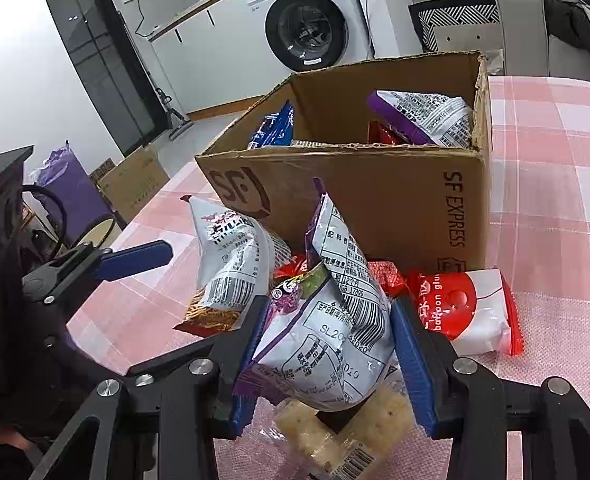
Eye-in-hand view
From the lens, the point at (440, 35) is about 2.022 m away.
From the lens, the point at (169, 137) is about 3.276 m away.
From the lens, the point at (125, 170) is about 1.643 m away.
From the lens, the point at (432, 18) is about 1.949 m away.
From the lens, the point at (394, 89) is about 0.310 m away.
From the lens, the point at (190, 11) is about 2.363 m away.
